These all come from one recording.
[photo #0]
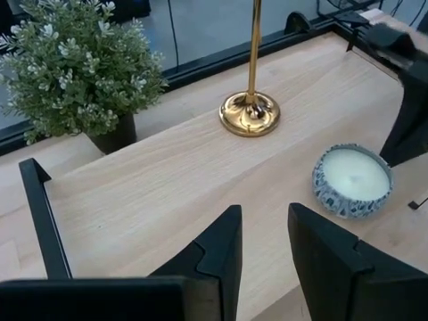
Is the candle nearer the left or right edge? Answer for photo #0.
right

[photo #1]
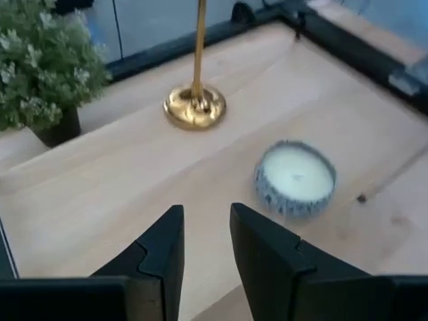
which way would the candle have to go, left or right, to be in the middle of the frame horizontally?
left

